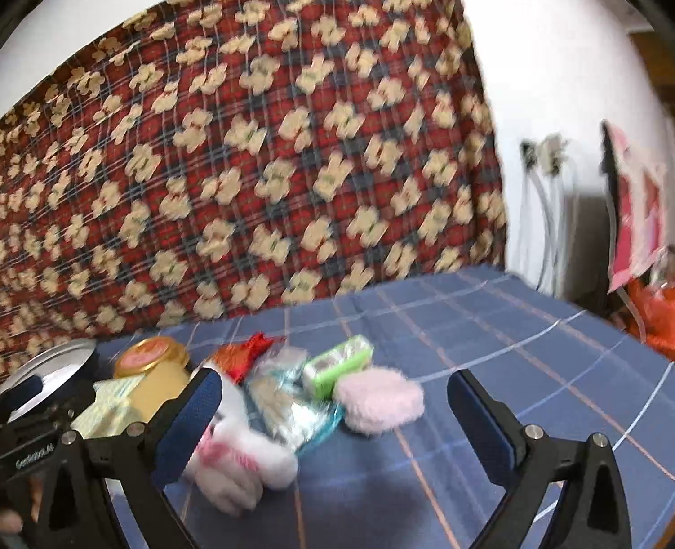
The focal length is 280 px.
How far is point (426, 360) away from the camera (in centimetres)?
29.4

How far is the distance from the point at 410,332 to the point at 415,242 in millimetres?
239

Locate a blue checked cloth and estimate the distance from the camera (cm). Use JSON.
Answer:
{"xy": [488, 341], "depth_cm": 30.2}

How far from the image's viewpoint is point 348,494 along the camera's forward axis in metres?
0.149

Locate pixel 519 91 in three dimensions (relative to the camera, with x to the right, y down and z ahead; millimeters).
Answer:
(496, -509, 506)

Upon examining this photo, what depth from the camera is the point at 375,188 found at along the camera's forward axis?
19.73 inches

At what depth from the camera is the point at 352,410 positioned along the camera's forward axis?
19.5cm

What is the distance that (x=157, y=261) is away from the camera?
17.29 inches

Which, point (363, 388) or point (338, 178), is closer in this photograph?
point (363, 388)

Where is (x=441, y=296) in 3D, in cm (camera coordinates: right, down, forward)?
(18.1, 3.8, 45.9)

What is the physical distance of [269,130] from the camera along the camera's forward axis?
1.418 ft

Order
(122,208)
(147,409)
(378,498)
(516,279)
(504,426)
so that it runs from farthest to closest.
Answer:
(516,279), (122,208), (147,409), (378,498), (504,426)

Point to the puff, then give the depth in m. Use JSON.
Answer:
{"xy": [380, 400], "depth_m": 0.195}

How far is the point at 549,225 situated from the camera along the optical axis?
599 millimetres

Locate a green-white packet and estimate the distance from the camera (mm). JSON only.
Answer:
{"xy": [337, 364], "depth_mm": 236}

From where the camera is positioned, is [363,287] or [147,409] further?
[363,287]

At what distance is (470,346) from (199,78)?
2.008 feet

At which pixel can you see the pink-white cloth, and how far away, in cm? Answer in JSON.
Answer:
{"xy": [236, 468], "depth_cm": 14.0}

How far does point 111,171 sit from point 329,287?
50.0cm

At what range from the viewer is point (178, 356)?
0.984 ft

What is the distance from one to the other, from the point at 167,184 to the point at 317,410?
0.441m
